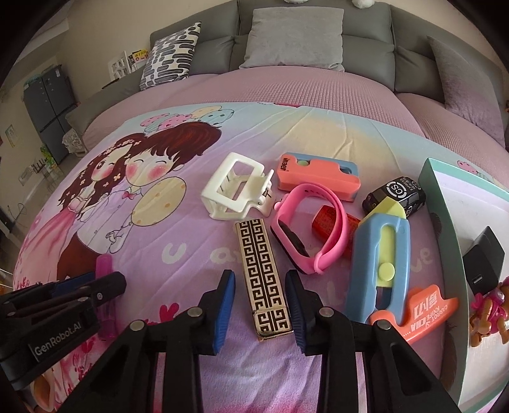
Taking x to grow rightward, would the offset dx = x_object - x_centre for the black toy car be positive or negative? positive
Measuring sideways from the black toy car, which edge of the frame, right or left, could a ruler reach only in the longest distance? left
